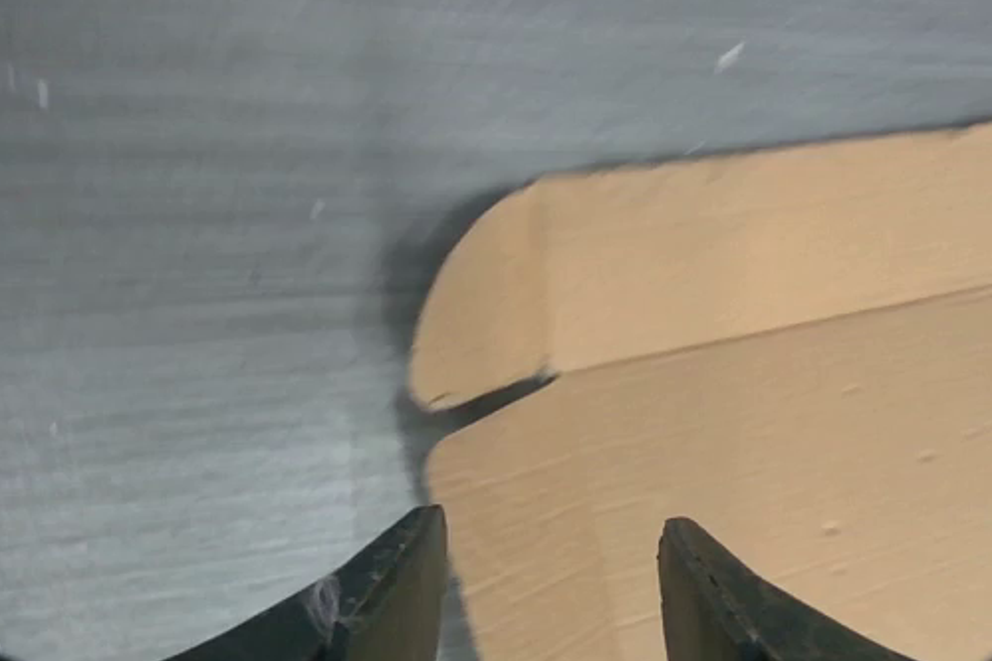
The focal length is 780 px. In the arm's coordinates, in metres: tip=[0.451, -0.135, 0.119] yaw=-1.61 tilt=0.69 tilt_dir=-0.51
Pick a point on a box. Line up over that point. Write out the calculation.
Box: at (893, 360)
Where the gripper would land: (444, 408)
Error right in the image ≈ 0.176 m
Error up in the image ≈ 0.004 m
Image right, in the arm's axes = (cos(yaw), sin(yaw)) = (cos(-1.61), sin(-1.61)) = (-0.039, -0.999)
Image up, in the arm's axes = (-sin(yaw), cos(yaw)) = (0.999, -0.039)
Move = error right * image right + error up * image up = 0.176 * (-0.039, -0.999) + 0.004 * (0.999, -0.039) = (-0.003, -0.176) m
Target = tip + move = (0.451, -0.135) + (-0.003, -0.176) = (0.448, -0.311) m
Length of the move = sqrt((-0.003)^2 + (-0.176)^2) = 0.176 m
Lined up before moving (within 0.02 m)? 0.176 >= 0.02, so no
